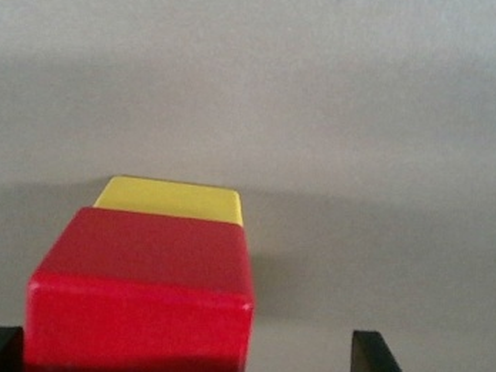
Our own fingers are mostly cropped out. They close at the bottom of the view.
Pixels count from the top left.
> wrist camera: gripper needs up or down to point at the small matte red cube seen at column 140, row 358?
up
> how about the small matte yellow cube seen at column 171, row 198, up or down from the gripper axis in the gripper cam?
up
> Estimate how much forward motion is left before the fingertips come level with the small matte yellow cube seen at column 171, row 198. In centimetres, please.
3.6 centimetres
